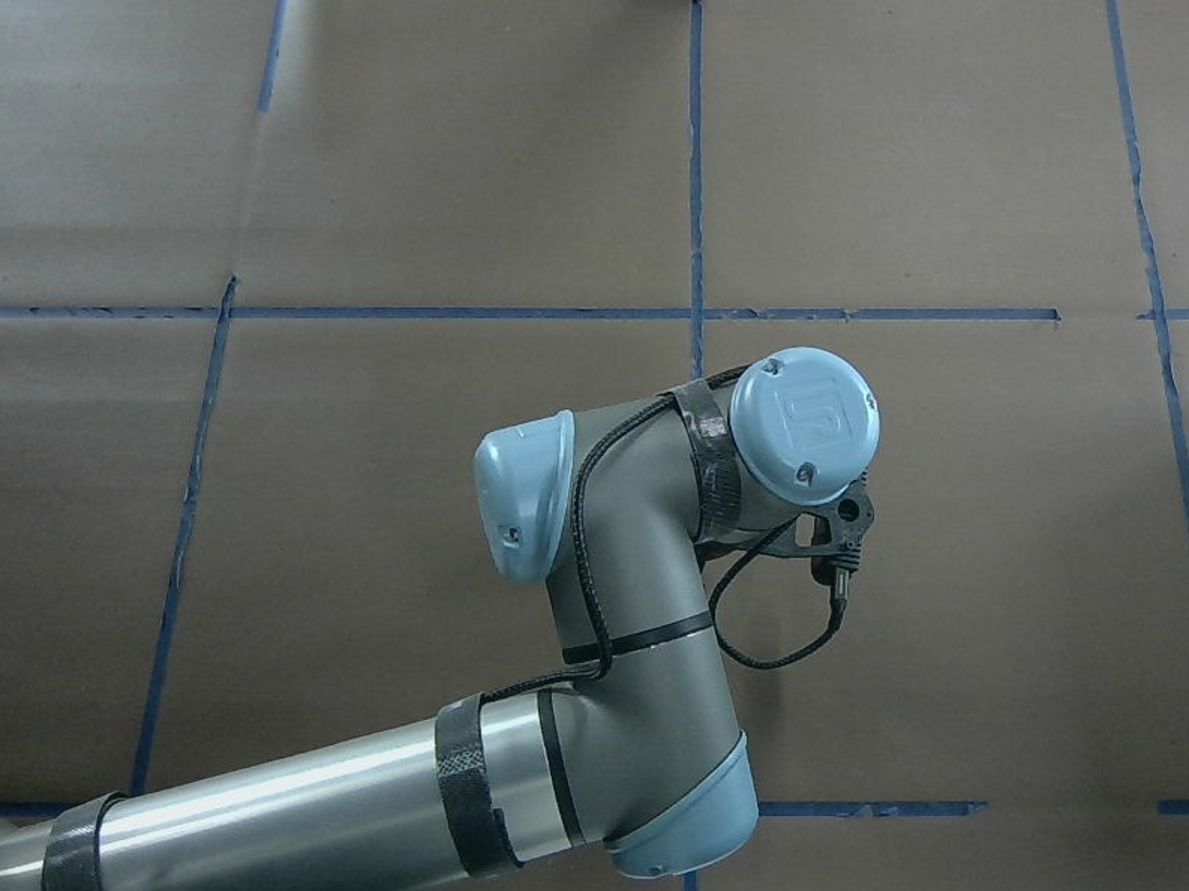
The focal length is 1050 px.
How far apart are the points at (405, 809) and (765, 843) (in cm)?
35.7
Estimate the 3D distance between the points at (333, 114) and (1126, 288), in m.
0.731
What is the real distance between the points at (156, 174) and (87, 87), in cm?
13.0
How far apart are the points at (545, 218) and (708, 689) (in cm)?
55.9
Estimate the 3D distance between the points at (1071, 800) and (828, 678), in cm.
19.3
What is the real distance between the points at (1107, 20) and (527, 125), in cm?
56.9
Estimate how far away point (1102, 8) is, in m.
1.022
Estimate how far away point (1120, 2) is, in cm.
102.3
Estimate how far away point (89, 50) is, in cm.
98.8
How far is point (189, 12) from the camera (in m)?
1.014
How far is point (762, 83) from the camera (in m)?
0.984
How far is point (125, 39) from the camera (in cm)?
99.2
